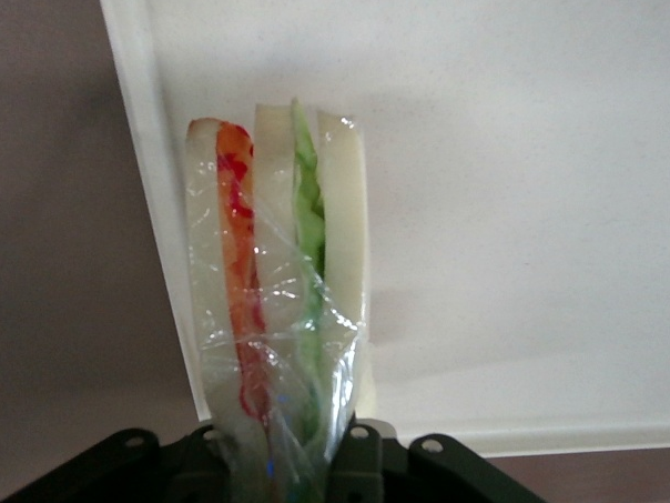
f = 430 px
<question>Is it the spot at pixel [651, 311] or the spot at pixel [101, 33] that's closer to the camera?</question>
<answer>spot at pixel [101, 33]</answer>
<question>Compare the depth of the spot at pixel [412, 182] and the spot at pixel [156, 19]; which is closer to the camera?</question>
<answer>spot at pixel [156, 19]</answer>
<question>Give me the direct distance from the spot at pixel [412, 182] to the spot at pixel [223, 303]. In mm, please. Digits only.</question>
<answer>100</answer>
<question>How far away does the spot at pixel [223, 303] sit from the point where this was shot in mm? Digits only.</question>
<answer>114</answer>
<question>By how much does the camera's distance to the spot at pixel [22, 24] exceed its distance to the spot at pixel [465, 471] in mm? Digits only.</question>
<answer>53</answer>
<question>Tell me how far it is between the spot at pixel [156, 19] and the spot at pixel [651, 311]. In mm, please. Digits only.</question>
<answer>258</answer>
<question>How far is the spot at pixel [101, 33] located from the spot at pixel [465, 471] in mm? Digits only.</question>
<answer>178</answer>
